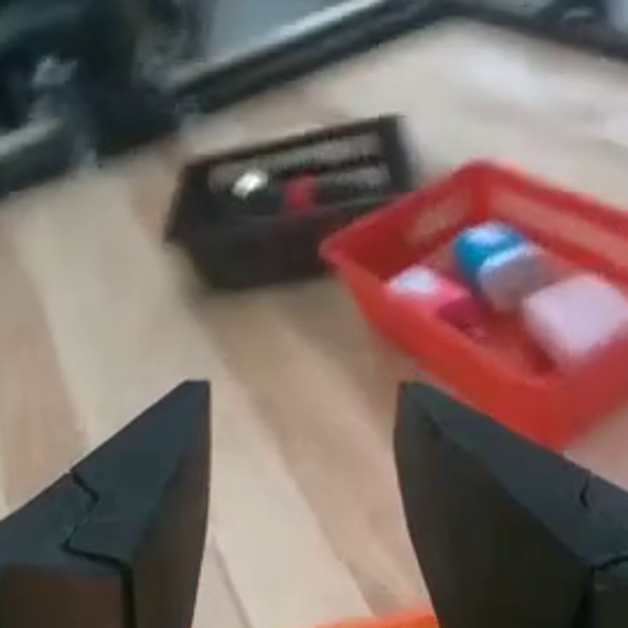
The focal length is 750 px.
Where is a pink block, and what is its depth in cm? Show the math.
Position in the image: (578, 317)
Opposite edges: (538, 341), (620, 288)
Size in pixels = sqrt((620 - 538)^2 + (341 - 288)^2) = 98 px
Actual size: about 4.5 cm
Distance from the camera = focal length * actual size / size in pixels = 750 * 4.5 / 98 = 34.4 cm
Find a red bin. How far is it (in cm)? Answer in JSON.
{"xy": [532, 287], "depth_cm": 37.9}
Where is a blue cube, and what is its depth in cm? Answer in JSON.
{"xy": [486, 250], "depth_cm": 39.2}
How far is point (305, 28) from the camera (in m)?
0.841
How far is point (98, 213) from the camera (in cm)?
64.1
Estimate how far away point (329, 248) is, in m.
0.395
